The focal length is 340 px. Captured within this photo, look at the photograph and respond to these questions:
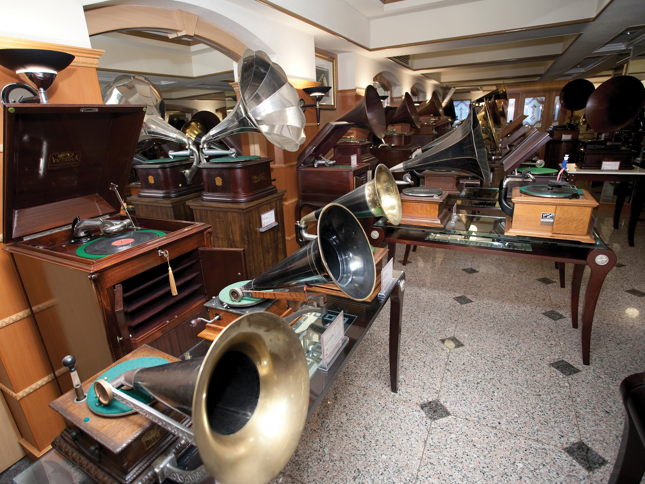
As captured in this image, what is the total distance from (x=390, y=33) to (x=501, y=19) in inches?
54.3

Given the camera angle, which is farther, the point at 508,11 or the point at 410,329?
the point at 508,11

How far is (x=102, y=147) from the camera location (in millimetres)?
1581

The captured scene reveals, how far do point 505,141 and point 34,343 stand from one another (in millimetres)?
5193

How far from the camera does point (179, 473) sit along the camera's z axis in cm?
74

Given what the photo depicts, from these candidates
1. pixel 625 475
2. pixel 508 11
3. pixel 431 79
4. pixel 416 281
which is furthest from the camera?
pixel 431 79

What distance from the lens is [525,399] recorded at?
6.28 ft

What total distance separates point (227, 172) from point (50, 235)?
1.21 m

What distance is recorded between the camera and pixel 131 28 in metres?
2.27

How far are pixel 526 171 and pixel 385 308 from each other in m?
1.62

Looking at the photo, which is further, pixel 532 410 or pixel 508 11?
pixel 508 11

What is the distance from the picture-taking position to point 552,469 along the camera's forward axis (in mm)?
1525

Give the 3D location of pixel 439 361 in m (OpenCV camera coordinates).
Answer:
(0.77, 0.79, 2.26)

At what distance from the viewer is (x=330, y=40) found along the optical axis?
165 inches

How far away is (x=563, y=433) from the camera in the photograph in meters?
1.70

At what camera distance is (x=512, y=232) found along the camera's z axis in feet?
7.24

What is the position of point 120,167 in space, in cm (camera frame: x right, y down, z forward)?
(-105, -38, 171)

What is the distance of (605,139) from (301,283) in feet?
17.2

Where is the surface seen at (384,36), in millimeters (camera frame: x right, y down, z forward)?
(874, -2930, 4862)

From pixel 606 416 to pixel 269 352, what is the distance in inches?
77.0

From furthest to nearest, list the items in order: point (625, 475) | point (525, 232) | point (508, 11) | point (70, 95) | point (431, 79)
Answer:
point (431, 79) → point (508, 11) → point (525, 232) → point (70, 95) → point (625, 475)

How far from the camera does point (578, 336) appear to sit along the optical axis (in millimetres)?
2437

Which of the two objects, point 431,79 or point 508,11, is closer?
point 508,11
